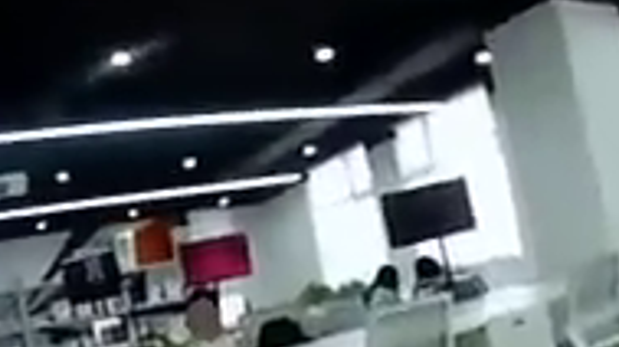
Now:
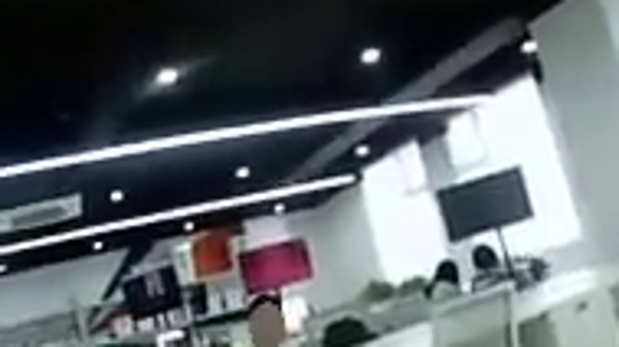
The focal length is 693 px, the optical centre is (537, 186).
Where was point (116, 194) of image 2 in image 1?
[62, 175]
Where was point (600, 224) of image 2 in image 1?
[542, 240]
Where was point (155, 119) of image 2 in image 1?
[107, 101]
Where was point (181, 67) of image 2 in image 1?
[136, 50]
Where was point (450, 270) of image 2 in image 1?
[389, 276]
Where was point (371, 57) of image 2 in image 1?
[325, 56]
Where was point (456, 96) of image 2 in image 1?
[407, 102]
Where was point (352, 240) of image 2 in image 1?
[293, 240]
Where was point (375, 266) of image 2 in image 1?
[314, 268]
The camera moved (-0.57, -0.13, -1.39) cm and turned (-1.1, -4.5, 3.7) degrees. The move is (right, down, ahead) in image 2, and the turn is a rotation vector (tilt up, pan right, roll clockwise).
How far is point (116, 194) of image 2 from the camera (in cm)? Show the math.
In image 1: (62, 175)
Lens distortion: too large to triangulate
Depth ≈ 533.1 cm
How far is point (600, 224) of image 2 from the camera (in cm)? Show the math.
In image 1: (542, 240)
Lens distortion: small
With the camera's turn undone = (542, 240) rotated by (1.1, 4.5, -3.7) degrees = (600, 225)
Shift in y = 225 - 224 = 1 px, too small to triangulate
Depth ≈ 456.8 cm
